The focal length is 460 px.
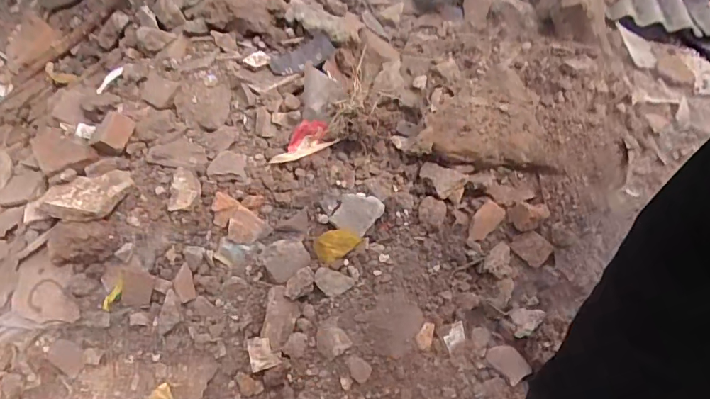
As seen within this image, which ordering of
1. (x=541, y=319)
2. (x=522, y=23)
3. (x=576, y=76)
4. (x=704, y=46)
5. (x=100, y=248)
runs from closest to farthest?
(x=100, y=248), (x=541, y=319), (x=576, y=76), (x=522, y=23), (x=704, y=46)

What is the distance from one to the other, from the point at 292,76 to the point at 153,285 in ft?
1.42

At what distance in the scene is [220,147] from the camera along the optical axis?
30.70 inches

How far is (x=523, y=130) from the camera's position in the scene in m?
0.77

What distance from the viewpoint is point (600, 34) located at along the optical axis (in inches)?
42.83

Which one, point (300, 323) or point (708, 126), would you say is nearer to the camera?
point (300, 323)

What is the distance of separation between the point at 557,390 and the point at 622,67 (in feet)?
3.50

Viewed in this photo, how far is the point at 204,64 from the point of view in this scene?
2.913 ft

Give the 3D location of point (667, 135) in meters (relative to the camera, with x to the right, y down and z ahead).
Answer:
(0.733, -0.151, 1.092)

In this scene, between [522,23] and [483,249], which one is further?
[522,23]

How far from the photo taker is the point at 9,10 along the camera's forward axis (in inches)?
48.49

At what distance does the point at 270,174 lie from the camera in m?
0.77

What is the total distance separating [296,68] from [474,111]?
1.104 ft

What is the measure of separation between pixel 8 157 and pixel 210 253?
45.3 cm

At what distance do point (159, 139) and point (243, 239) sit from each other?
0.721 ft

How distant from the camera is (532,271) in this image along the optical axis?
801 millimetres

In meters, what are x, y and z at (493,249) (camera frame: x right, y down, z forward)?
(0.228, 0.084, 0.763)

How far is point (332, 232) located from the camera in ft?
2.31

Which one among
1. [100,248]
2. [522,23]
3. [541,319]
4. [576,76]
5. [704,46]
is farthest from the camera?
[704,46]

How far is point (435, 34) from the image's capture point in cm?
109.4

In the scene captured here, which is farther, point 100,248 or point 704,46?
point 704,46

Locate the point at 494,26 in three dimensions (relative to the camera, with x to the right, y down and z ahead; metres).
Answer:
(0.334, -0.415, 1.127)

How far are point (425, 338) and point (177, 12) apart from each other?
32.80 inches
